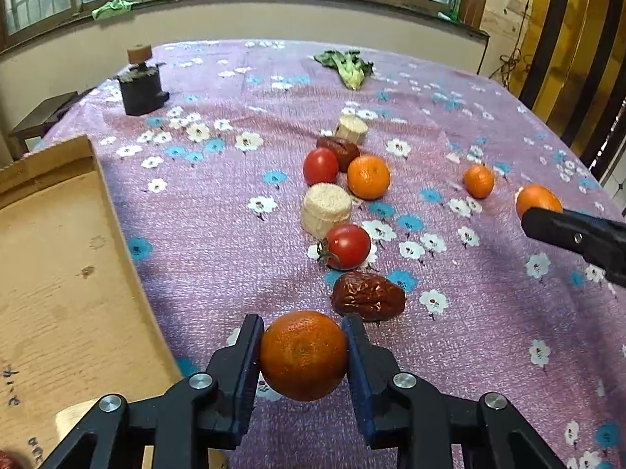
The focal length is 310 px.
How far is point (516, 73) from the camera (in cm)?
111.3
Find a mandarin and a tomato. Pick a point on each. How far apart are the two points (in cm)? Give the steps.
Mandarin: at (304, 347), depth ~ 10.0 cm
Tomato: at (320, 167), depth ~ 24.4 cm
Offset in the image plane ~ 9.8 cm
Depth offset = 24.4 - 10.0 = 14.4 cm
Straight-line distance = sqrt(offset in the image plane**2 + depth offset**2) = sqrt(9.8**2 + 14.4**2) = 17.4 cm
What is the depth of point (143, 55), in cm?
30.0
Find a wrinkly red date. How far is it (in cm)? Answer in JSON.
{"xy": [370, 295], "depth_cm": 17.0}
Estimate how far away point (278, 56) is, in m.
0.522
